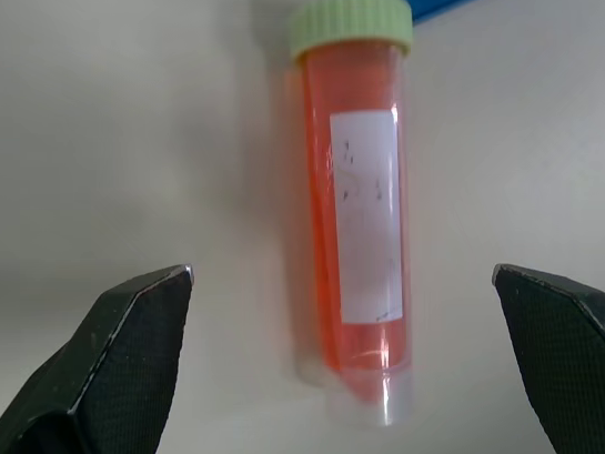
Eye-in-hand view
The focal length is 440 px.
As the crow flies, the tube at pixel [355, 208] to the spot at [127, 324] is 7.1 centimeters.
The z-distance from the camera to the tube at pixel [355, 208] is 12.1 centimeters.
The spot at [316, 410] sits 14.5 centimeters from the camera.
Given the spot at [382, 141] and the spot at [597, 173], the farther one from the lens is the spot at [597, 173].
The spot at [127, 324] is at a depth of 6.9 centimeters.
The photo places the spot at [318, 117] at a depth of 12.2 centimeters.
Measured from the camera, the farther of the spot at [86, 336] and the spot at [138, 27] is the spot at [138, 27].
